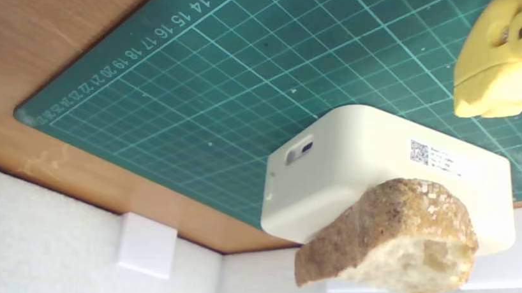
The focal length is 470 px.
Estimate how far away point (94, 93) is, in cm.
33.3
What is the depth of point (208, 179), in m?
0.436
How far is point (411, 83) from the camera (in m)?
0.267
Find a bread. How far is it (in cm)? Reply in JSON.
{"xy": [408, 249], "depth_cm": 27.8}
